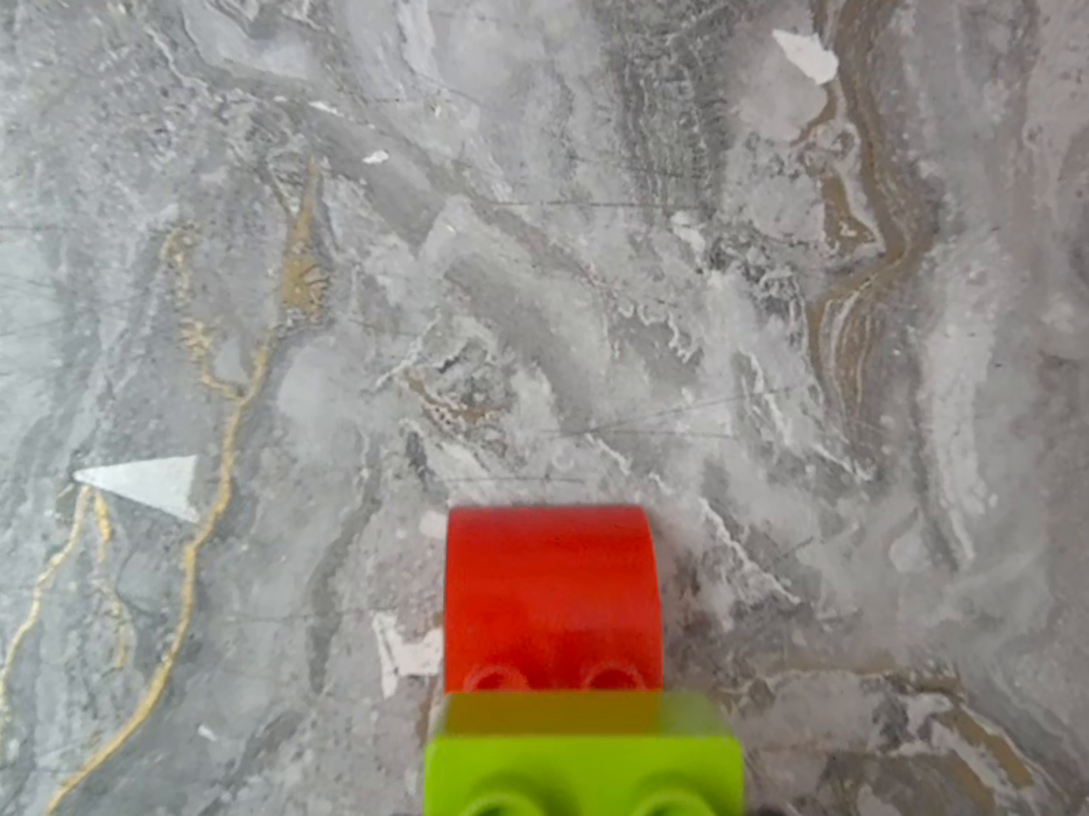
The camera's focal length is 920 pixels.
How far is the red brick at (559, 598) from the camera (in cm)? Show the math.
Real size ≈ 3.1 cm
Edge pixels: (444, 600), (661, 598)
Size in the image = √((661 − 444)² + (600 − 598)²) = 217 px
Distance = focal length × real size / size in the image = 920 × 3.1 / 217 = 13.1 cm
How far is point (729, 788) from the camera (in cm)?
8.9
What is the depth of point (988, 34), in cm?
17.1
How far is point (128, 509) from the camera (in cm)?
14.7
